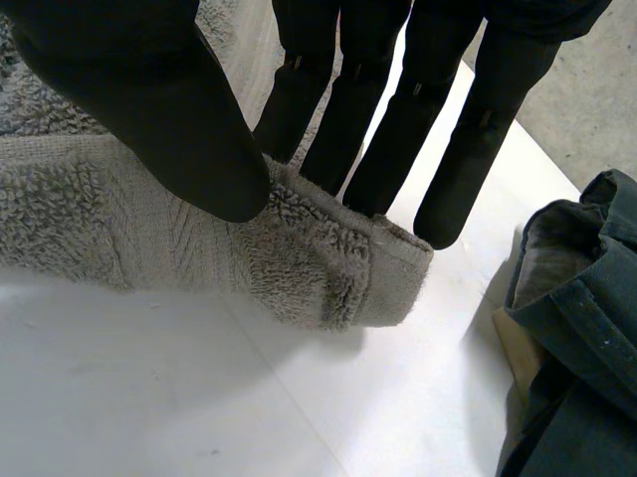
Q: Estimate the extra distance from the camera to point [428, 360] compared with point [218, 450]. Answer in centimeters.
A: 6.1 cm
Q: Estimate the extra distance from the camera to point [359, 428] compared with point [127, 356]. Answer in centimeters.
A: 2.7 cm
Q: Estimate the extra distance from the camera to point [599, 115] compared with point [476, 390]. Answer in centimeters.
A: 30.3 cm
Q: What is the true 3D distance from point [513, 438] to point [127, 356]? Answer in centimeters.
A: 17.6 cm
Q: what depth is point [513, 438] at
Answer in centimeters.
A: 18.6 cm
Q: What's the straight distance from point [359, 428] over to point [218, 450]? Answer in centimeters.
A: 5.5 cm
